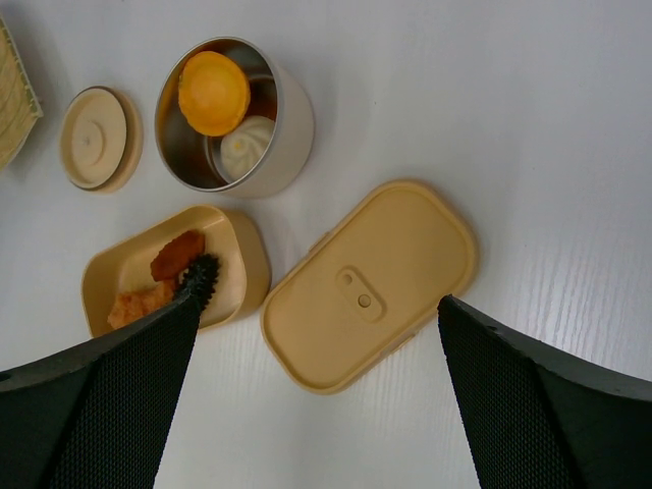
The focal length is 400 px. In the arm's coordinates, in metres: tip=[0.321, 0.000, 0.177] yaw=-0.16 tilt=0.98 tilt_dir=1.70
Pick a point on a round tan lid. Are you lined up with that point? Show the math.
Round tan lid: at (94, 131)
Where the gripper would land, going straight down: (401, 285)
Gap right in the image ~ -0.325 m
Gap up in the image ~ 0.155 m
Image right, in the arm's axes = (cos(yaw), sin(yaw)) = (cos(-0.16), sin(-0.16)) = (0.987, -0.159)
Image up, in the arm's axes = (-sin(yaw), cos(yaw)) = (0.159, 0.987)
Move = gap right * image right + gap up * image up = -0.325 * (0.987, -0.159) + 0.155 * (0.159, 0.987) = (-0.296, 0.205) m
New position = tip + move = (0.321, 0.000) + (-0.296, 0.205) = (0.025, 0.205) m
Distance to move = sqrt((-0.296)**2 + 0.205**2) = 0.360 m
Lined up (within 0.02 m)? 0.360 >= 0.02, so no
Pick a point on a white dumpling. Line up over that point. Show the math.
White dumpling: at (242, 147)
Where the gripper would land, going straight down: (401, 285)
Gap right in the image ~ -0.114 m
Gap up in the image ~ 0.106 m
Image right, in the arm's axes = (cos(yaw), sin(yaw)) = (cos(-0.16), sin(-0.16)) = (0.987, -0.159)
Image up, in the arm's axes = (-sin(yaw), cos(yaw)) = (0.159, 0.987)
Move = gap right * image right + gap up * image up = -0.114 * (0.987, -0.159) + 0.106 * (0.159, 0.987) = (-0.096, 0.123) m
New position = tip + move = (0.321, 0.000) + (-0.096, 0.123) = (0.225, 0.123) m
Distance to move = sqrt((-0.096)**2 + 0.123**2) = 0.156 m
Lined up already (within 0.02 m)? 0.156 >= 0.02, so no
